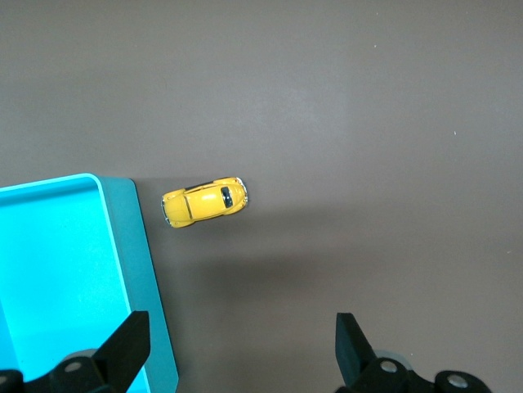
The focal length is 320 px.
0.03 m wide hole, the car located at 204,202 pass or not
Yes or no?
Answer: no
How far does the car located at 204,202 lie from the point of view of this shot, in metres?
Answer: The distance between the lens and the car located at 204,202 is 0.392 m.
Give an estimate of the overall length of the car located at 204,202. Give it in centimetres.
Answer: The longest side of the car located at 204,202 is approximately 11.1 cm.
